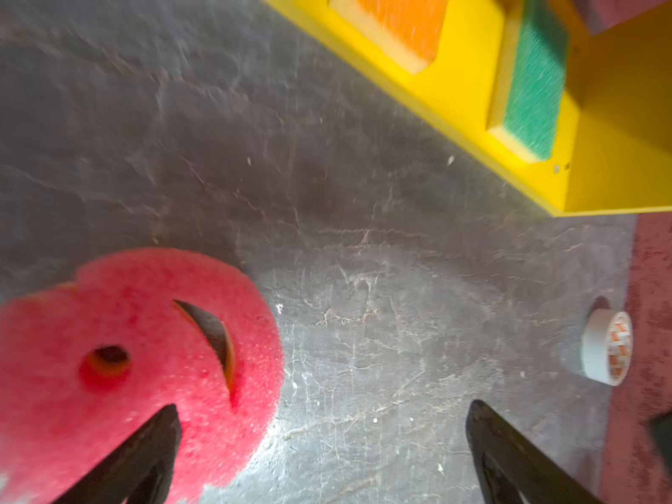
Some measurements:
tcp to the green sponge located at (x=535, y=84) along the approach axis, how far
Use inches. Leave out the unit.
8.3
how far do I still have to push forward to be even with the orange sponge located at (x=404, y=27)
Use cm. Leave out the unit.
14.6
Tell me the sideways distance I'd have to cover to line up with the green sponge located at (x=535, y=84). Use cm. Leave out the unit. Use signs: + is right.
+17.9
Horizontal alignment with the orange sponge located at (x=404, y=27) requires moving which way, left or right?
right
